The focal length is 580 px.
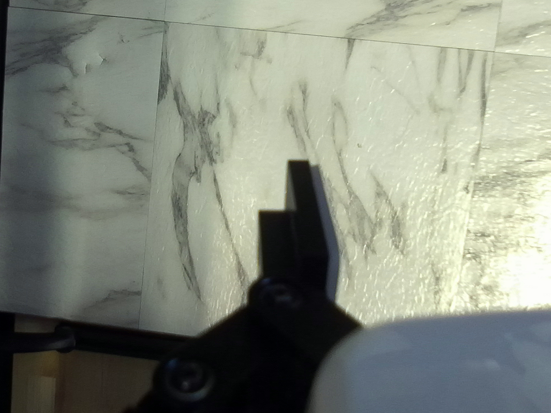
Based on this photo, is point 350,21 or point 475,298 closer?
point 350,21

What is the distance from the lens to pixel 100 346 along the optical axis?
1.912 ft

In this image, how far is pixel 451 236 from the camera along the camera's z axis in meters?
0.57

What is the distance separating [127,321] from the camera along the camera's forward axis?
590mm

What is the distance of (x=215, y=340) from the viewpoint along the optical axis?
0.10 meters

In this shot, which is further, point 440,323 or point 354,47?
point 354,47

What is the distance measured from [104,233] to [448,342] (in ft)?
1.76

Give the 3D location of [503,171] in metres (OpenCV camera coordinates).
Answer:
(0.212, -0.034, 0.556)

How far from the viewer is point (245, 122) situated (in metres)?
0.56

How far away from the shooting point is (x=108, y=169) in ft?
1.86

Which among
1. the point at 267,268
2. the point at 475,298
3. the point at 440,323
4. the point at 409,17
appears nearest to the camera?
the point at 440,323

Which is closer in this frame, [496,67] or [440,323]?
[440,323]

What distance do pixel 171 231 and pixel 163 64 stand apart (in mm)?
164

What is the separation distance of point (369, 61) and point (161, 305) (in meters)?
0.32

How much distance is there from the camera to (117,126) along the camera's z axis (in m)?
0.56

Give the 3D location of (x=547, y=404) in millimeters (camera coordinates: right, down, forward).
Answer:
(30, 22, 68)

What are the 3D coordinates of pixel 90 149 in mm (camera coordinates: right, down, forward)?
(-184, -57, 564)

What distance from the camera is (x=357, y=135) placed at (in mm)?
555

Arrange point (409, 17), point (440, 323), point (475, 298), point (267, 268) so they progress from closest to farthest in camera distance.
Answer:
point (440, 323) → point (267, 268) → point (409, 17) → point (475, 298)

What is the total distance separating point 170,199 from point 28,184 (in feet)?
0.48

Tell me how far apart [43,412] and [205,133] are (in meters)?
0.35

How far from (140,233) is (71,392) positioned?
0.19 meters

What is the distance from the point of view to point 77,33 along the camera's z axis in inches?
21.56
